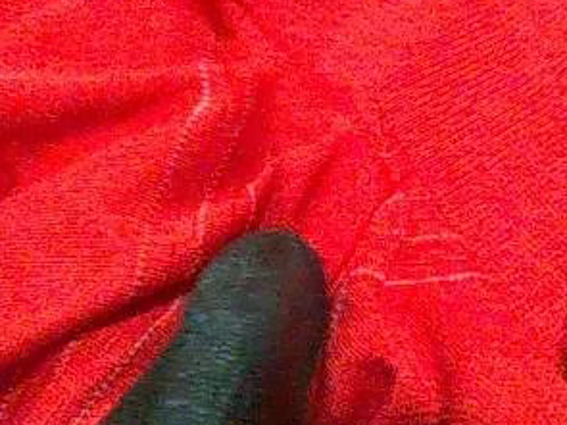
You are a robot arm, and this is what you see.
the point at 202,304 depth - 3.3 in.
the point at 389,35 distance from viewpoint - 4.9 in.
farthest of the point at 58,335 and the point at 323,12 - The point at 323,12.
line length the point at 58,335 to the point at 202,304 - 1.0 in.
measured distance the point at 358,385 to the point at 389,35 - 2.4 in.
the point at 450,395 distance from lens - 3.6 in.
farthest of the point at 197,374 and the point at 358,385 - The point at 358,385.
